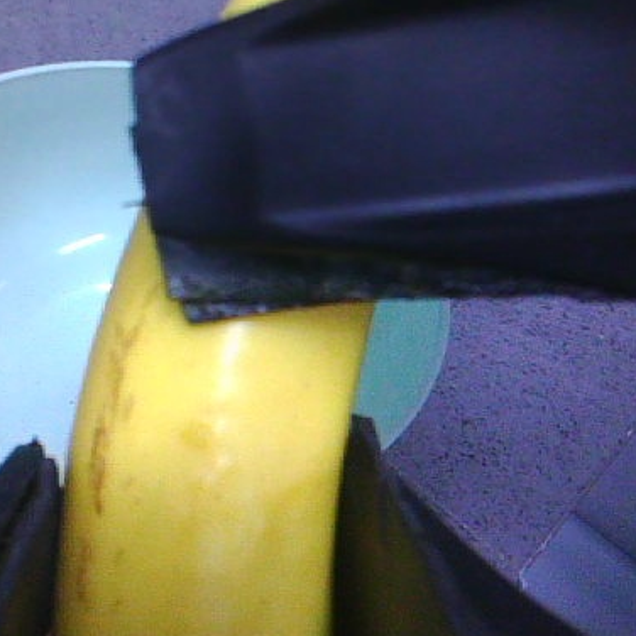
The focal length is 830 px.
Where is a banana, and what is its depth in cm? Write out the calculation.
Pixel: (195, 623)
Endpoints: (67, 488), (333, 517)
Size in the image = sqrt((333 - 67)^2 + (517 - 488)^2) = 268 px
Physical size: about 3.5 cm
Distance from the camera = focal length * physical size / size in the image = 830 * 3.5 / 268 = 10.8 cm
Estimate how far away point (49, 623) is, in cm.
11.4
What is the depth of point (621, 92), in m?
0.073
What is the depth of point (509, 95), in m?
0.076
